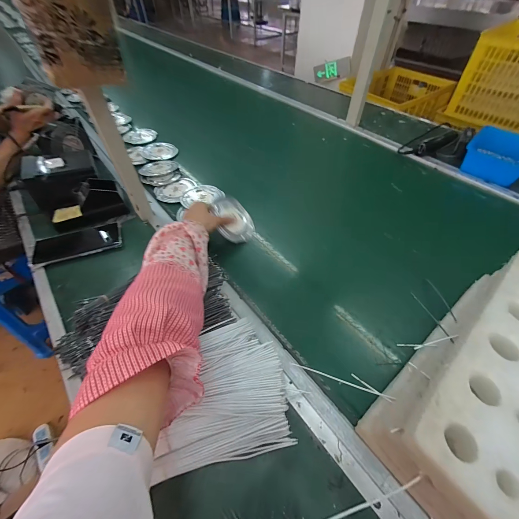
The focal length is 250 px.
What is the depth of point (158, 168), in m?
0.736
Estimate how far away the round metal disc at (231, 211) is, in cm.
54.8
